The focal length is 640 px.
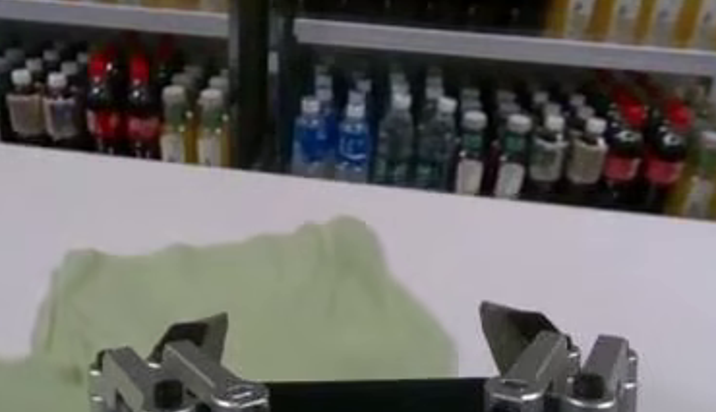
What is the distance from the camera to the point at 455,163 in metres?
1.21

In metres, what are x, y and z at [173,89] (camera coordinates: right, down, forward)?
(-0.343, -0.215, 1.173)

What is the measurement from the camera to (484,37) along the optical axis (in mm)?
1073

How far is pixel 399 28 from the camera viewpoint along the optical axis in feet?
3.51

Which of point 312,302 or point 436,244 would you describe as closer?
point 312,302

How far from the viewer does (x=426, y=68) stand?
1.34m

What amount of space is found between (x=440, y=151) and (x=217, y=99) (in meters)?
0.42

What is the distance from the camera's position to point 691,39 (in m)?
1.09

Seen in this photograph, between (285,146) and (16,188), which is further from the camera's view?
(285,146)

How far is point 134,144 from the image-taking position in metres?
1.21

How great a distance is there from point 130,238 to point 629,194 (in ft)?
3.50

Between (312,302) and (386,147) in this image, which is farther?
(386,147)

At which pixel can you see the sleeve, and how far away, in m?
[250, 306], 0.316 m

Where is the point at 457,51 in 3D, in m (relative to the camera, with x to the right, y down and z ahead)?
(0.169, -0.264, 1.088)

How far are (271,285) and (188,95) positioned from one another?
0.94m

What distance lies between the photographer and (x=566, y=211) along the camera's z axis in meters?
0.42

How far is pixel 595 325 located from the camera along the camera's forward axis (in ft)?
1.07

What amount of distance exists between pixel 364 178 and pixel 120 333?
3.091ft
